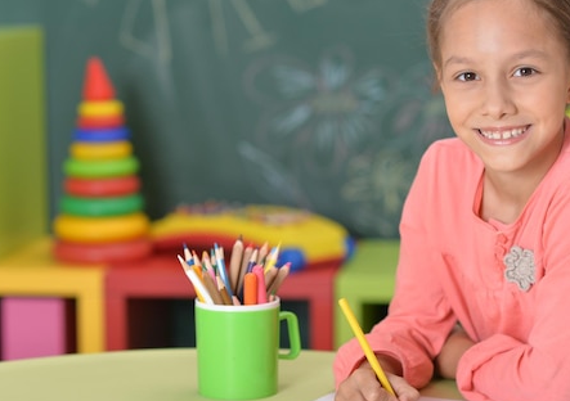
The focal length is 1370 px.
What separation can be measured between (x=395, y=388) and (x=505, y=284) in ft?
0.61

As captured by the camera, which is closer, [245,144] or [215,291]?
[215,291]

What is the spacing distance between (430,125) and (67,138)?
74 centimetres

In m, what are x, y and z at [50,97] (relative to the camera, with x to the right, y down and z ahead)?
(-0.48, -0.21, 2.81)

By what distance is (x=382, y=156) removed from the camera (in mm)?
2740

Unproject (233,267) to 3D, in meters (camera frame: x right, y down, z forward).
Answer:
(-0.05, 0.07, 1.41)

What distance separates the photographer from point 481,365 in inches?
54.3

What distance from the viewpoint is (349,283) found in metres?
2.42

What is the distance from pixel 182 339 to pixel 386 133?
609 millimetres

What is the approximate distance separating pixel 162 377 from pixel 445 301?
0.33 meters

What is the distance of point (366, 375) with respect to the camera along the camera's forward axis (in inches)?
51.7

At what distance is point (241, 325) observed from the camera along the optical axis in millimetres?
1364

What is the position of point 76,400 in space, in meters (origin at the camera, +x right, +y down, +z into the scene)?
(-0.21, 0.20, 1.36)

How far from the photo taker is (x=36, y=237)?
2.83m

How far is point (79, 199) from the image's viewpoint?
8.45ft

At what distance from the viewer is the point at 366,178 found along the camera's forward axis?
9.03 feet

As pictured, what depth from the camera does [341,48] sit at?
107 inches

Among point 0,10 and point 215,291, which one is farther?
point 0,10

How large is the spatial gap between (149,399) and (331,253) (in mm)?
1172

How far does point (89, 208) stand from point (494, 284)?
126 cm

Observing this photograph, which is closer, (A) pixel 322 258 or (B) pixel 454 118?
(B) pixel 454 118
